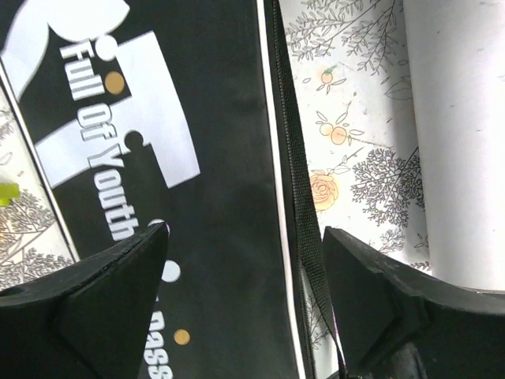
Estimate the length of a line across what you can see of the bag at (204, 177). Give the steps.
True size ≈ 17.5 cm
Opposite edges: (52, 205), (305, 160)
Apparent size = √((305 − 52)² + (205 − 160)²) = 257 px
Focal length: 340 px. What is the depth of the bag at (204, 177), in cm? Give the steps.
Depth = focal length × true size / apparent size = 340 × 17.5 / 257 = 23.2 cm
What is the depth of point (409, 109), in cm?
24.4
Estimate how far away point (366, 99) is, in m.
0.242
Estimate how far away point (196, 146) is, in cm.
21.7
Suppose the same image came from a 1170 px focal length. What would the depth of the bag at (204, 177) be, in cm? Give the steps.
Depth = focal length × true size / apparent size = 1170 × 17.5 / 257 = 79.7 cm
